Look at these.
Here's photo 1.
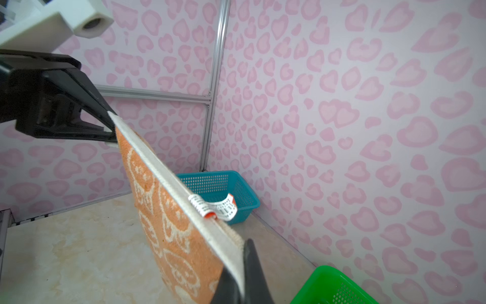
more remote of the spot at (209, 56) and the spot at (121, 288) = spot at (209, 56)
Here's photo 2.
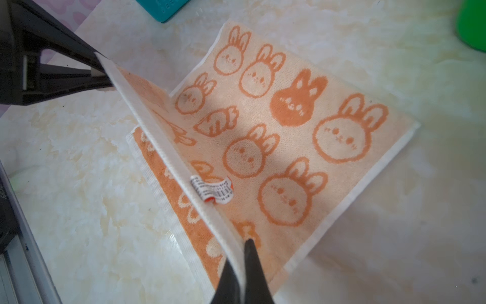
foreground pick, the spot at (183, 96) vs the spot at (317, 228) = spot at (317, 228)
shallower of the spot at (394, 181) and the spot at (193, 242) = spot at (394, 181)
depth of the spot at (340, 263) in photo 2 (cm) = 14.1
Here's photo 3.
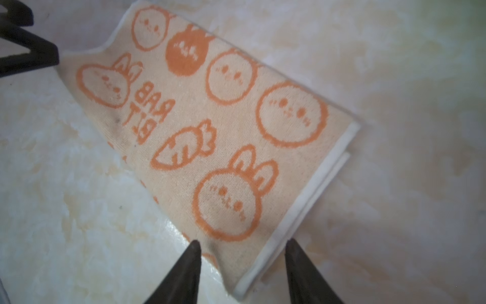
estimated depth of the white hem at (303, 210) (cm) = 11.2
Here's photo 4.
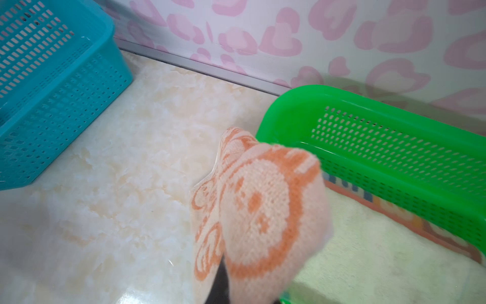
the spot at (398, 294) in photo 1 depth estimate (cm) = 48.5
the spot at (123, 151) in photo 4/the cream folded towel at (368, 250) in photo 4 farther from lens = spot at (123, 151) in photo 4
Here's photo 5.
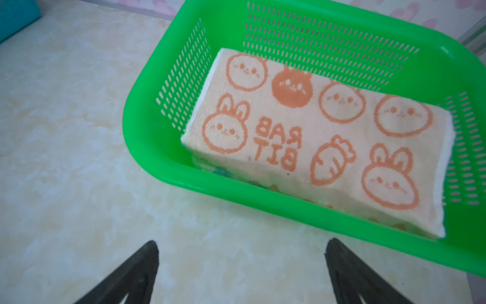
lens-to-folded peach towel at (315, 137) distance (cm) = 19.2
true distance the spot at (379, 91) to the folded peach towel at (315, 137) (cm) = 19.1
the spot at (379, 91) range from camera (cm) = 28.5
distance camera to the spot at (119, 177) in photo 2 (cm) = 24.0
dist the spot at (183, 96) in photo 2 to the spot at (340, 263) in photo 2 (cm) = 25.5
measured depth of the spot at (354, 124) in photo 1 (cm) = 51.4
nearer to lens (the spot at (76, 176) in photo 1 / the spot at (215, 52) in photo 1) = spot at (76, 176) in photo 1
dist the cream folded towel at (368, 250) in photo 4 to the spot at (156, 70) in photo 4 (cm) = 45.8
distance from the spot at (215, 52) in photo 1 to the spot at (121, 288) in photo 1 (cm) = 90.4
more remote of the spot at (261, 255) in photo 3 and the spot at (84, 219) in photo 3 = spot at (84, 219) in photo 3
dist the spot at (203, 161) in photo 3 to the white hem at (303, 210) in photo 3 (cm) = 8.0
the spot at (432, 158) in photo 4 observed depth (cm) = 21.1
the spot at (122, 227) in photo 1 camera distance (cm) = 58.7
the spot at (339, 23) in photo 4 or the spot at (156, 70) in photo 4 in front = spot at (339, 23) in photo 4
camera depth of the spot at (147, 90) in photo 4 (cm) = 35.2
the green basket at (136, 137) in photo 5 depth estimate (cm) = 14.3
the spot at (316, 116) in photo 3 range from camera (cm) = 11.5
